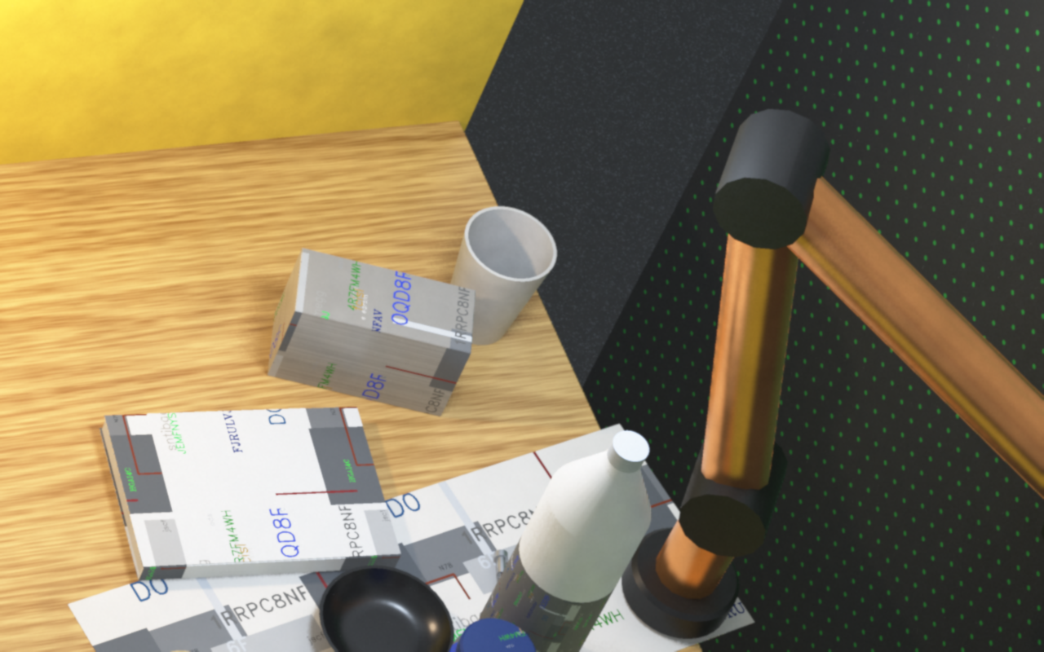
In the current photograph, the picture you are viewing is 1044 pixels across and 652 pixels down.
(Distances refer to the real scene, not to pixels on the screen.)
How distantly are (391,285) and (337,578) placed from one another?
281 mm

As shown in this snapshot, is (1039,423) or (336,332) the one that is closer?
(1039,423)

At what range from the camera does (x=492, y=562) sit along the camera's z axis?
12.217 feet

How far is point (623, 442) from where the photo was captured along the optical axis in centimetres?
343.6

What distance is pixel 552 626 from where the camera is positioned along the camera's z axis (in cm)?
354.8

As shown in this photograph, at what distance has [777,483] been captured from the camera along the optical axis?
364.4cm

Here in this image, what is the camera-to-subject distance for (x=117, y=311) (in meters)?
3.770

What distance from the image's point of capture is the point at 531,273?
3.859 meters

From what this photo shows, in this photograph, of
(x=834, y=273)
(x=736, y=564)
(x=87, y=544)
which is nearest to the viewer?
(x=834, y=273)

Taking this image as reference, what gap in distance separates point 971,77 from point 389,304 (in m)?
0.560

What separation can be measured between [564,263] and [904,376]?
0.878m

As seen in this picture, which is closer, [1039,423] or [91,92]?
[1039,423]

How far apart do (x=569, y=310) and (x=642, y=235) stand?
0.520 feet

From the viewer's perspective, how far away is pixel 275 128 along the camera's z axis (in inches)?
155.26

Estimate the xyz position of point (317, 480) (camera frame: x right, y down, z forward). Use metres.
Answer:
(-0.175, 0.132, 3.696)

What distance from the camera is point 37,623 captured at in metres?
3.539

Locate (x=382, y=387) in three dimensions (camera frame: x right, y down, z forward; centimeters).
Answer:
(-12.2, 5.4, 378.2)
